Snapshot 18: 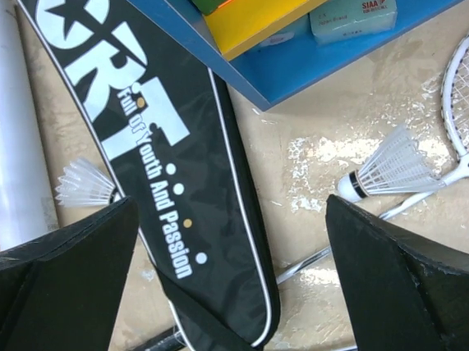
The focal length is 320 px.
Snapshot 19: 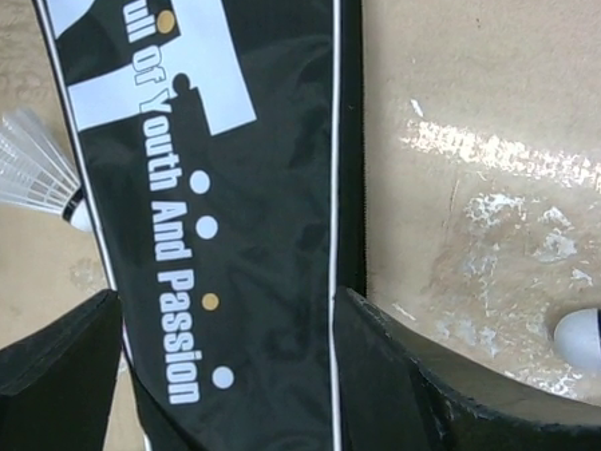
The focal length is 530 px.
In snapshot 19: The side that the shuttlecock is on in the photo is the right.
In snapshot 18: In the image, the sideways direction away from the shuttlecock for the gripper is right.
